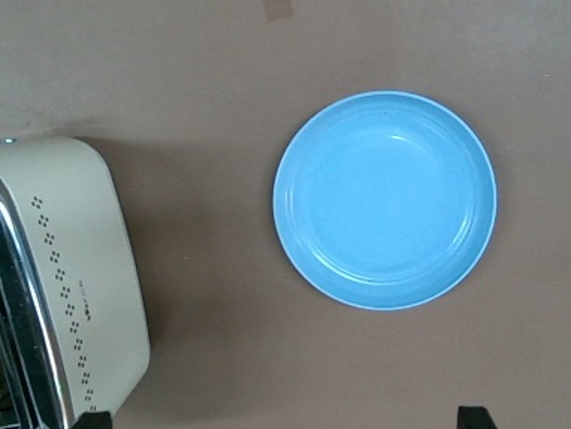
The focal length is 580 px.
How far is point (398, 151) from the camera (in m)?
0.523
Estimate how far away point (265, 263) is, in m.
0.553
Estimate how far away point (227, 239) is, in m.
0.549
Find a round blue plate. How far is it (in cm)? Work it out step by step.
Pixel: (384, 201)
Endpoints: (272, 201), (497, 201)
Span in the image = 497 - 272 = 225 px
Physical span ≈ 20.0 cm
Depth = focal length × physical span / span in the image = 580 × 20.0 / 225 = 51.6 cm
